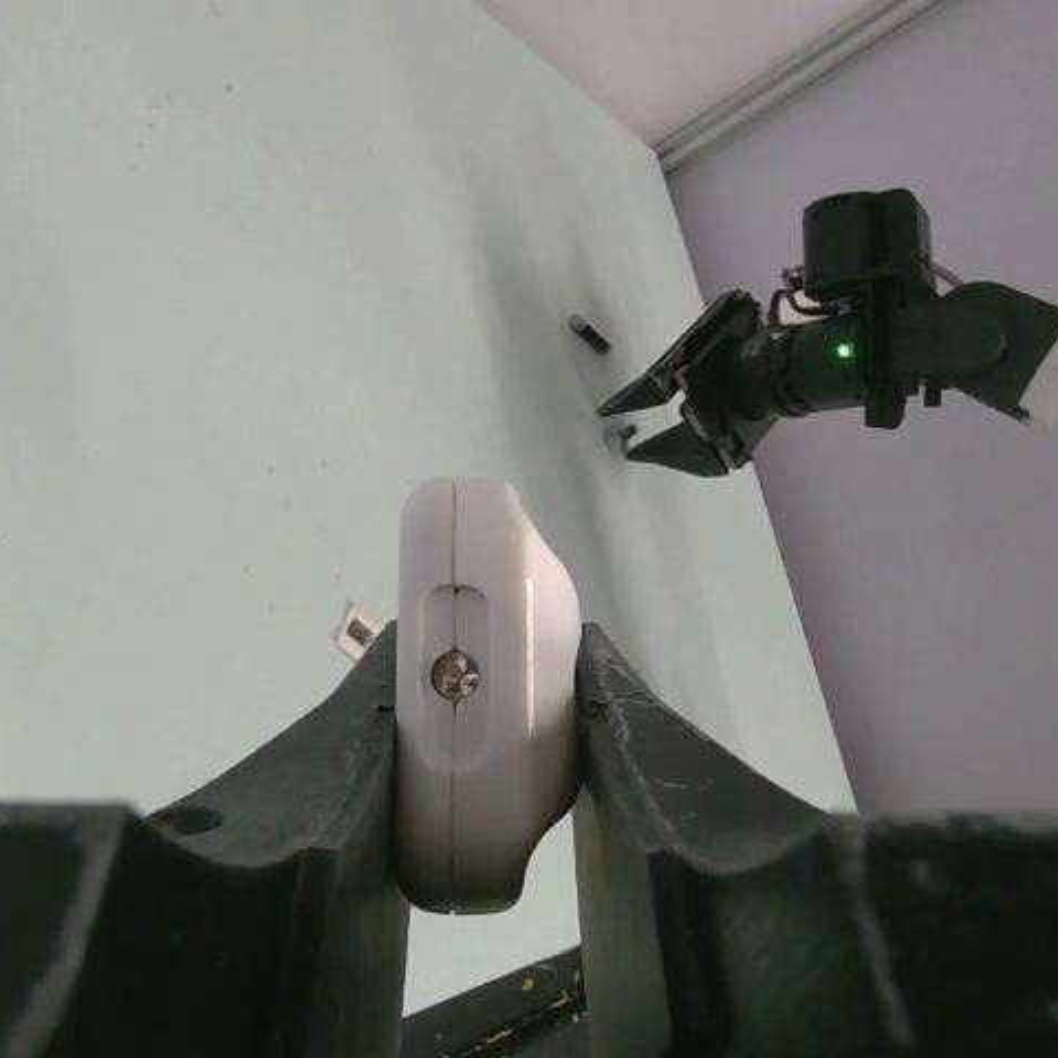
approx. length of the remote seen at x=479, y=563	48 mm
